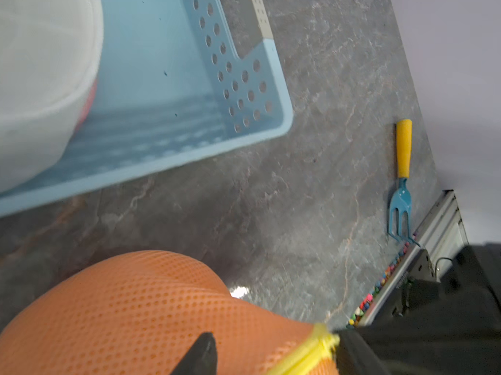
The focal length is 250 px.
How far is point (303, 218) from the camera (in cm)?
30.1
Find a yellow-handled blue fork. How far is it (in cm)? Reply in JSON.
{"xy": [402, 164], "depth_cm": 43.6}
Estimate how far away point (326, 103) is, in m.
0.344
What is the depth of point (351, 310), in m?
0.341
